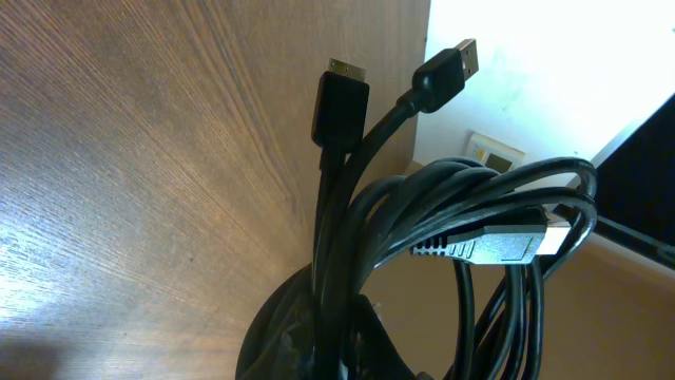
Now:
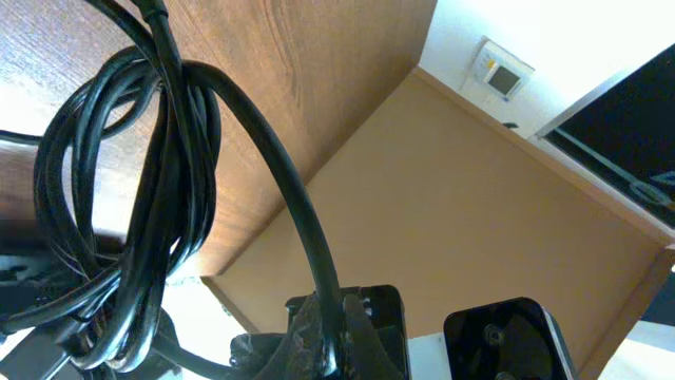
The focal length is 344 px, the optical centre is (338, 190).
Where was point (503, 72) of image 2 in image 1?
[495, 158]
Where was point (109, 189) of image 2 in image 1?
[111, 348]
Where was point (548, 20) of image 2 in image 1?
[525, 111]
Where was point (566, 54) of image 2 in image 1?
[551, 137]
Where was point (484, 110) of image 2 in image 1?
hidden
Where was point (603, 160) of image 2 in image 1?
[620, 228]
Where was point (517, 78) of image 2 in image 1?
[509, 163]
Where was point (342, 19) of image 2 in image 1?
hidden
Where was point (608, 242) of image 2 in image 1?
[656, 316]
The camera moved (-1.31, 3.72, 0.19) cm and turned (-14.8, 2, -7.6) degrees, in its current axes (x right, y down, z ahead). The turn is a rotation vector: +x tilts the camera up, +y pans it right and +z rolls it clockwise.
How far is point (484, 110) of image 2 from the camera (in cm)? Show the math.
In image 1: hidden, so can't triangulate
Estimated depth ≈ 93.4 cm
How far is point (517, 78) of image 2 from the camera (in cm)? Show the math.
In image 1: (509, 163)
Lens distortion: small
With the camera's turn undone = (509, 163) rotated by (14.8, -2, 7.6) degrees = (510, 95)
Parallax in y = 95 - 78 = 17 px
Pixels from centre = 95 - 190 = -95 px
Depth = (focal length · move down - pixels from centre · move ahead) / parallax = (344 · 3.72 - (-95) · 0.19) / 17 = (1279.68 - (-18.05)) / 17 = 1297.73 / 17 = 76.3 cm
